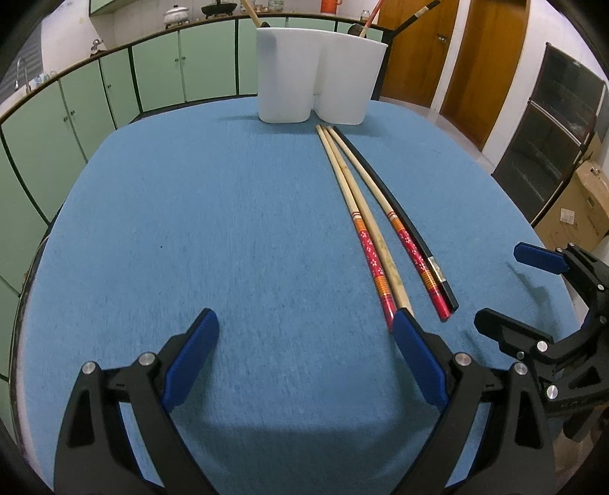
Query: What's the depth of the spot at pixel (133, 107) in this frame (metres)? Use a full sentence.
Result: Seen from the camera, the spot at pixel (133, 107) lies at a depth of 1.313 metres.
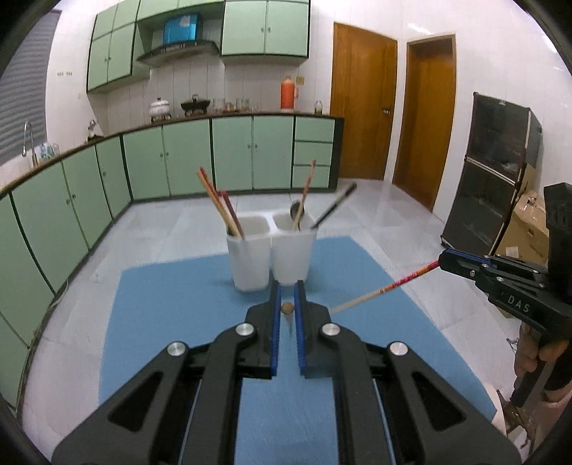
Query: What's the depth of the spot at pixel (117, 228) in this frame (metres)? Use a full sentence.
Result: Seen from the camera, the spot at pixel (117, 228) lies at a depth of 1.490 metres.
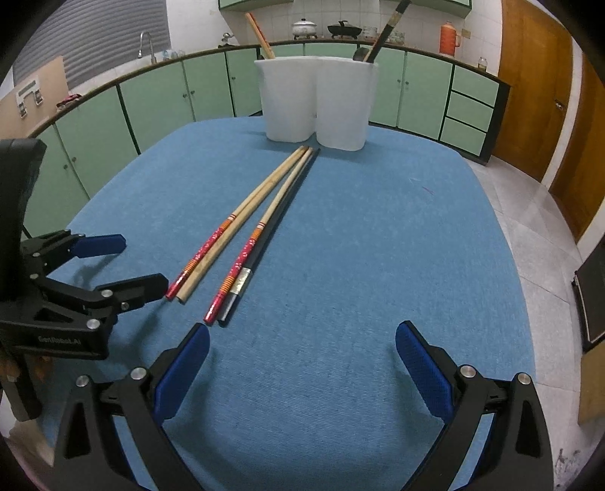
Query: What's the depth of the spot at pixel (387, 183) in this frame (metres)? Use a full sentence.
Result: Seen from the camera, the spot at pixel (387, 183) lies at a depth of 0.225 metres.
